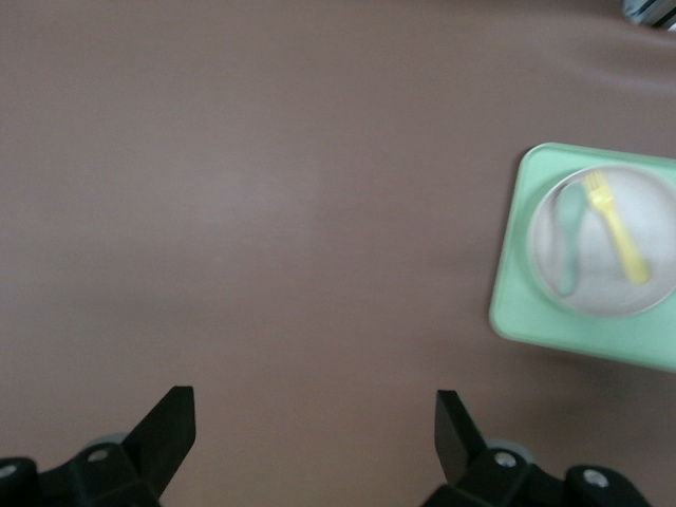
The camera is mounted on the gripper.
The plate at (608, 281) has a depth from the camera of 21.1 inches.
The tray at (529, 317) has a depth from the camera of 21.9 inches.
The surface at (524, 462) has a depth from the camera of 4.1 inches.
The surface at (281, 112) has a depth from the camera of 23.2 inches.
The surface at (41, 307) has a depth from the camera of 25.4 inches.
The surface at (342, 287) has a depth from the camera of 23.1 inches.
